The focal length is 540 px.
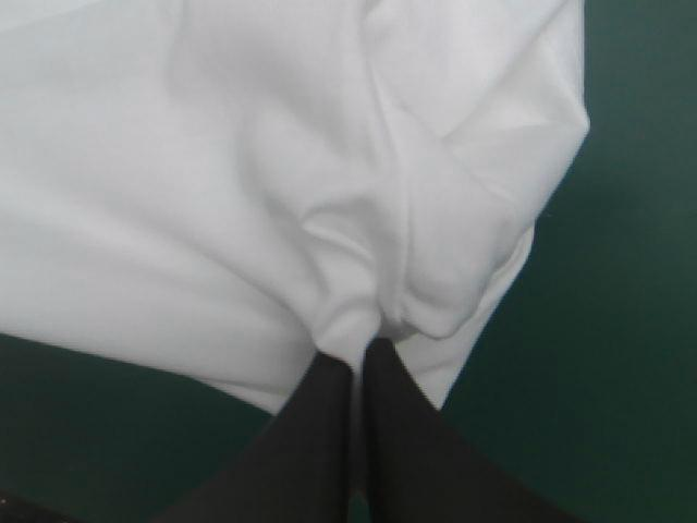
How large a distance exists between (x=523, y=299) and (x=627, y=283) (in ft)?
0.101

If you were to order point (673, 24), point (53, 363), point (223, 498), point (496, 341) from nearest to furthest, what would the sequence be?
point (223, 498) → point (673, 24) → point (496, 341) → point (53, 363)

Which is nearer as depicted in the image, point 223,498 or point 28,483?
point 223,498

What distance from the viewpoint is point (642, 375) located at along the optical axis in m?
0.174

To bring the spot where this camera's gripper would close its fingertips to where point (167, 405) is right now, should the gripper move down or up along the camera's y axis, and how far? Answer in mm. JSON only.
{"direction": "down", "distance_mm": 39}

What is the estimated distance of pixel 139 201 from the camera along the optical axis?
156 millimetres

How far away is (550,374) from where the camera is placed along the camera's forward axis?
7.13 inches

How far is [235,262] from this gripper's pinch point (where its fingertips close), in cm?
4.8

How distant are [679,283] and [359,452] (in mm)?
116

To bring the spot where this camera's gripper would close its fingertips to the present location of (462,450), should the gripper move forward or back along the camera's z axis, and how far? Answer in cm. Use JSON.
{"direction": "back", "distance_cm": 4.6}

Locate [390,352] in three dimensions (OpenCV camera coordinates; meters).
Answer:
(0.009, 0.024, 0.109)

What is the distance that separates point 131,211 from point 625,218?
0.145 meters

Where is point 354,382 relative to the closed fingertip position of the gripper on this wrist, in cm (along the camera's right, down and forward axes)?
(0.0, -0.5, -2.3)

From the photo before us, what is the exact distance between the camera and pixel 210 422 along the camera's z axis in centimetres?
22.3

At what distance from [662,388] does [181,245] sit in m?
0.156

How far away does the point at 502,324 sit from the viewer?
0.180 metres

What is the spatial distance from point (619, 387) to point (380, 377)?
11.6 cm

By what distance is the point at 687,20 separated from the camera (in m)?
0.142

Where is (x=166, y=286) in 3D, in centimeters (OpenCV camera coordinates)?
(-5.1, 1.4, 15.4)

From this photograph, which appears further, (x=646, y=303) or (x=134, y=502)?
(x=134, y=502)

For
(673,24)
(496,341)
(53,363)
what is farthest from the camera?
(53,363)

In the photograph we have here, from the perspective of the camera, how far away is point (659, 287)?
164 millimetres

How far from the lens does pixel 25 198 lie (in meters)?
0.160

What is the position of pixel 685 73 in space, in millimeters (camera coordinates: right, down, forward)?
(91, -44, 146)

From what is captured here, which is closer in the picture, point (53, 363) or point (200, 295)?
point (200, 295)

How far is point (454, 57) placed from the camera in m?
0.145
